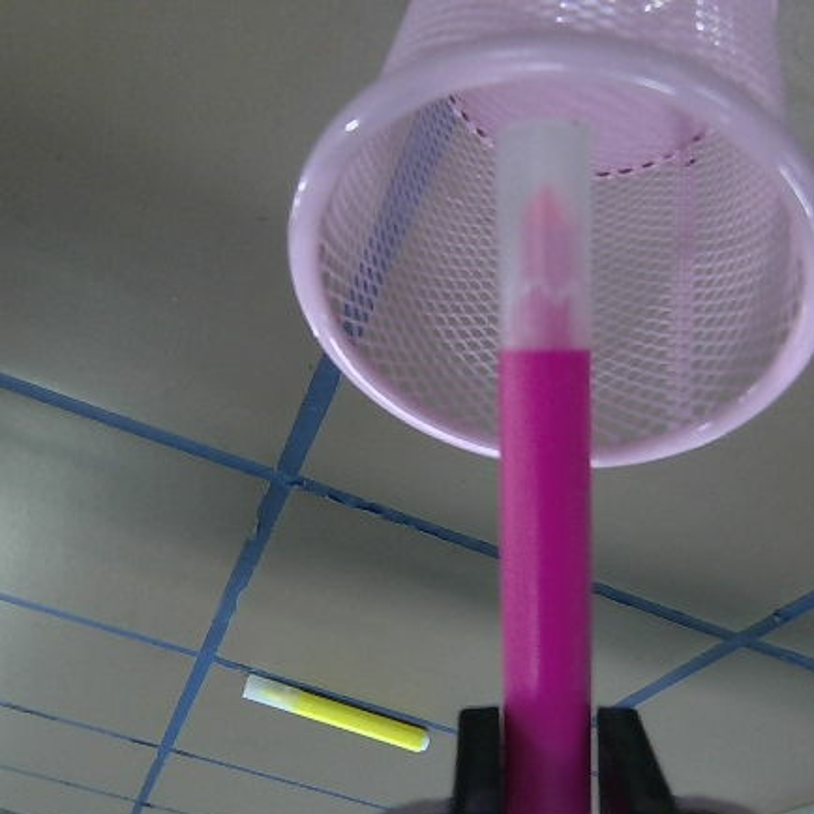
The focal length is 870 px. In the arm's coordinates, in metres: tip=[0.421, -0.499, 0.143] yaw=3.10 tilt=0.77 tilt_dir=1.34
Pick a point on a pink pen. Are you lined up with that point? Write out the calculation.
Pink pen: pixel (541, 154)
Going straight down, the gripper lands at: (548, 764)
Gap right in the picture ≈ -0.012 m
Gap up in the picture ≈ 0.089 m
Picture right, in the arm's axes = (cos(yaw), sin(yaw)) = (cos(3.10), sin(3.10)) = (-0.999, 0.042)
Picture up, in the arm's axes = (-sin(yaw), cos(yaw)) = (-0.042, -0.999)
Move = gap right × picture right + gap up × picture up = -0.012 × (-0.999, 0.042) + 0.089 × (-0.042, -0.999) = (0.008, -0.089) m
Goal = tip + move = (0.421, -0.499) + (0.008, -0.089) = (0.429, -0.588) m
Distance to move = √(0.008² + (-0.089)²) = 0.089 m
Lined up (within 0.02 m)? 0.089 ≥ 0.02, so no
